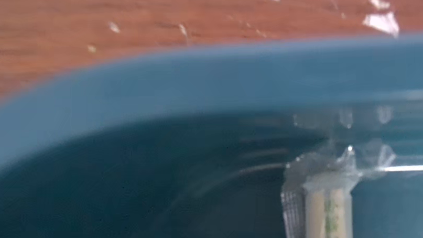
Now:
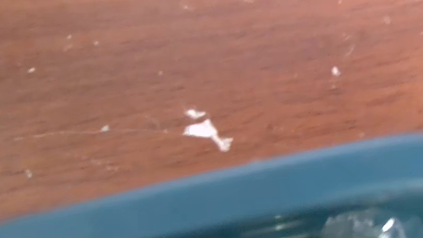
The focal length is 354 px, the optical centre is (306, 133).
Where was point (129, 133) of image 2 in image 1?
[302, 9]
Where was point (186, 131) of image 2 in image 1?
[366, 21]
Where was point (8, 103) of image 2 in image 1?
out of view
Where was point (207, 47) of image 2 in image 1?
out of view
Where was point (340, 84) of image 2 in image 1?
out of view
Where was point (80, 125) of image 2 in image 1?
out of view
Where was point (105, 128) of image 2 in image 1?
out of view
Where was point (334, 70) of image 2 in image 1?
out of view
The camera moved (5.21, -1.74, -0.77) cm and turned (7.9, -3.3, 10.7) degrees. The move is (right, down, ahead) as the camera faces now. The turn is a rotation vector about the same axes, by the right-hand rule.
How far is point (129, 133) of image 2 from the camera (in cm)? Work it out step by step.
Same point in image 1: (302, 9)
Lens distortion: small, but non-square pixels can throw off triangulation
Depth ≈ 10.4 cm
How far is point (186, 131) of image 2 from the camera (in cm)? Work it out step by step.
Same point in image 1: (366, 21)
Lens distortion: small, but non-square pixels can throw off triangulation
Depth ≈ 10.3 cm
